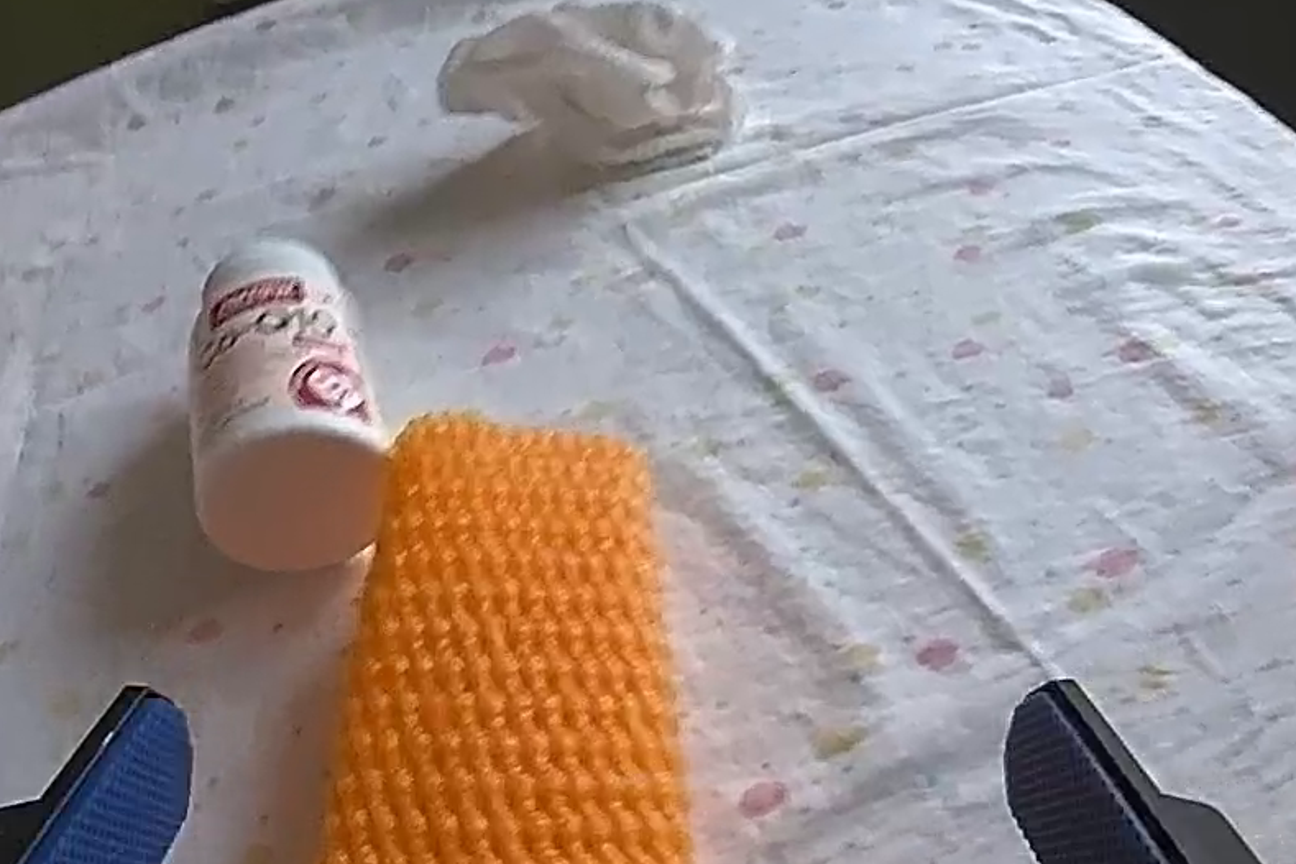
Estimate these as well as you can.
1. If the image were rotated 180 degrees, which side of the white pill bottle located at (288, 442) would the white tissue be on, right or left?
left
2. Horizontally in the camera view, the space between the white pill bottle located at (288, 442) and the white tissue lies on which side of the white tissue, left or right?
left
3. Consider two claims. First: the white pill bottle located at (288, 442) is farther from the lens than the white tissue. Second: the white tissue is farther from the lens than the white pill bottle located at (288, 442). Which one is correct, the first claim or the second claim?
the second claim
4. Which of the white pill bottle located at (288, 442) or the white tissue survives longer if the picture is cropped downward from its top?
the white pill bottle
